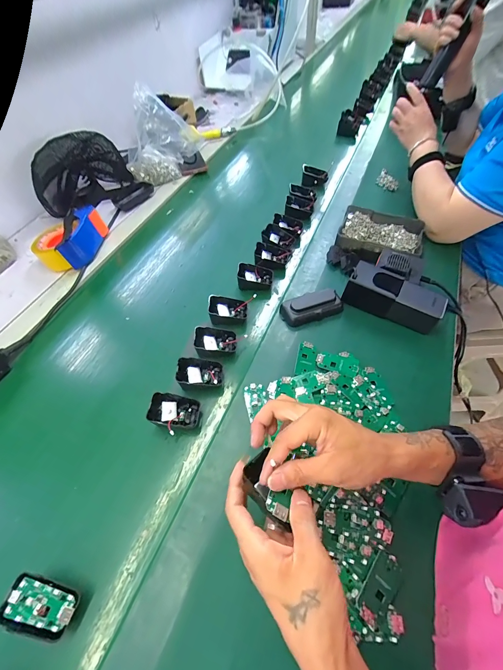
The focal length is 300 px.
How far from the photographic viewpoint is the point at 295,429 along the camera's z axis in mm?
287

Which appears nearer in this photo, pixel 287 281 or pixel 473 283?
pixel 287 281

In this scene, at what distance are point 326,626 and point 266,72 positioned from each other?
1468 millimetres

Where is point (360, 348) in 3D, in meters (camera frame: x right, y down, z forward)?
(0.185, 0.022, 0.510)

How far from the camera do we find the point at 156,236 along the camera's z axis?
769 mm

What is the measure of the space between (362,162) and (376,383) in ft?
2.312

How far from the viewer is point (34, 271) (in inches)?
26.21

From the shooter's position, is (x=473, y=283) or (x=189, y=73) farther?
(x=189, y=73)

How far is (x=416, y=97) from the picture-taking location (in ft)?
2.243

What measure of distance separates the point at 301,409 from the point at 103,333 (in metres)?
0.404

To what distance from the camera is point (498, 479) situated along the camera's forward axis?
1.019ft

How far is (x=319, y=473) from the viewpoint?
0.271 meters

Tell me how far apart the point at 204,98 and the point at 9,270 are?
1.042 metres

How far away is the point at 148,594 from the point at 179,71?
1.517 metres

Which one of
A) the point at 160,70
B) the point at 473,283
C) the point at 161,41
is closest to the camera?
the point at 473,283

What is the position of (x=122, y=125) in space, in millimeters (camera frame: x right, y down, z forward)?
(-450, -734, 1056)

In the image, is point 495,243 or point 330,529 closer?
point 330,529

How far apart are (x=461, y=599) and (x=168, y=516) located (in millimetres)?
310

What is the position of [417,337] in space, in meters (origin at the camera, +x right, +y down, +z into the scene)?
(0.285, 0.005, 0.518)

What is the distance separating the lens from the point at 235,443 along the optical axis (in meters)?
0.418

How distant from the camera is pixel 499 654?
0.215 metres

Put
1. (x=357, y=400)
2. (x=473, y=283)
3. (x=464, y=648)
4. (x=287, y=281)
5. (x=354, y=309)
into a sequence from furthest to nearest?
(x=473, y=283) → (x=287, y=281) → (x=354, y=309) → (x=357, y=400) → (x=464, y=648)

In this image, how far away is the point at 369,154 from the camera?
89.4cm
